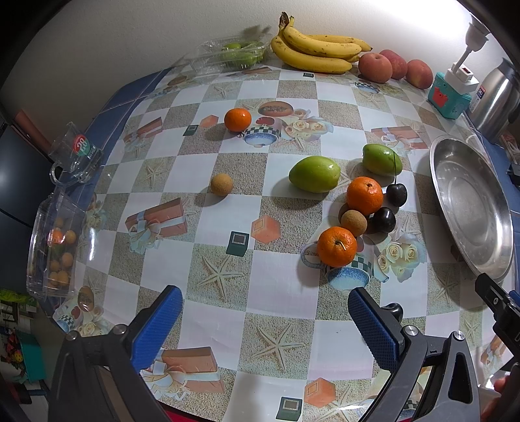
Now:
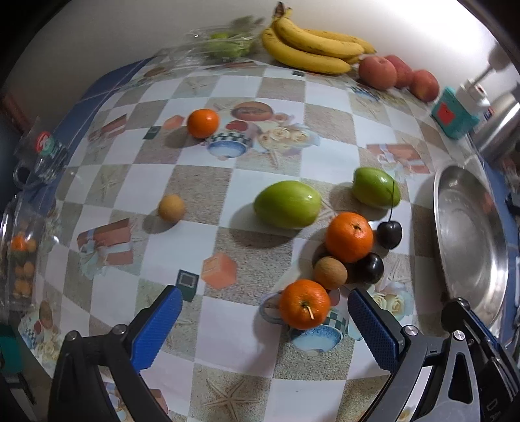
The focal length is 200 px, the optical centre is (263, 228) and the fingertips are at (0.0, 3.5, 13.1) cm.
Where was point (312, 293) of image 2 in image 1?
[342, 233]
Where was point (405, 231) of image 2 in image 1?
[410, 193]
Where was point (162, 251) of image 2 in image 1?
[215, 219]
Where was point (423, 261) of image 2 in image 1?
[430, 218]
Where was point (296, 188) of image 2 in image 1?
[321, 160]
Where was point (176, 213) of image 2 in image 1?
[227, 186]
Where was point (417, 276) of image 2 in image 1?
[426, 230]
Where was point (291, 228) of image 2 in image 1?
[319, 191]
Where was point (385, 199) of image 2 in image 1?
[389, 167]
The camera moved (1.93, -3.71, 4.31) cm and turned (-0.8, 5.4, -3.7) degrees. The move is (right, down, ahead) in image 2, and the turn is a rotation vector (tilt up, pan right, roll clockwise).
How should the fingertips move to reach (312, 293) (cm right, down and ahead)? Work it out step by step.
Same point in image 1: (342, 233)
Lens distortion: small
With the camera's turn undone = (342, 233) rotated by (0.8, -5.4, 3.7) degrees = (321, 234)
Shift in y = 234 - 293 = -59 px
Pixels from centre = 234 - 228 = 6 px
Depth = (focal length · move down - pixels from centre · move ahead) / shift = (200 · (-3.71) - 6 · 4.31) / (-59) = (-742 - 25.86) / (-59) = -767.86 / (-59) = 13.0 cm
Right of the camera ≈ 3.4 cm
Down from the camera ≈ 4.5 cm
Offset = (right, down, depth) - fingertips = (3.4, 4.5, 13.0) - (0.0, 3.5, 13.1) = (3.4, 1.0, -0.1) cm
Between the fingers? maybe
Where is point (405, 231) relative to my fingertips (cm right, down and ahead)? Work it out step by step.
Same point in image 1: (410, 193)
Lens distortion: too large to triangulate
Depth by eye ≈ 16.8 cm
Right of the camera ≈ 14.6 cm
Down from the camera ≈ 0.3 cm
Offset = (right, down, depth) - fingertips = (14.6, 0.3, 16.8) - (0.0, 3.5, 13.1) = (14.6, -3.2, 3.7) cm
Between the fingers? no
